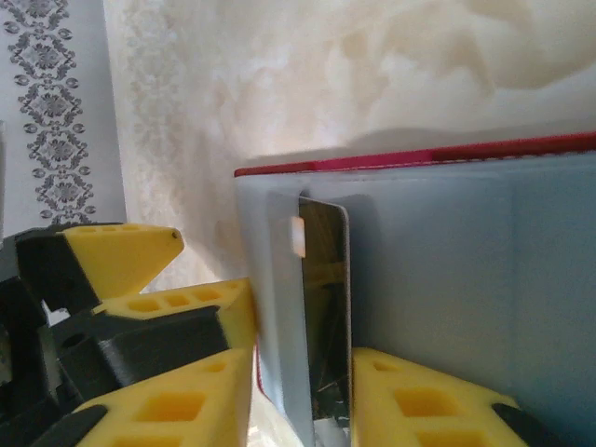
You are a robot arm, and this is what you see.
distance from the surface at (x=250, y=64) to the surface at (x=296, y=375) is roughly 12 centimeters
The distance between the lens and the surface at (x=296, y=375) is 12 centimeters.
The segment joining the surface at (x=437, y=335) and the surface at (x=371, y=64) has a length of 7 centimeters.
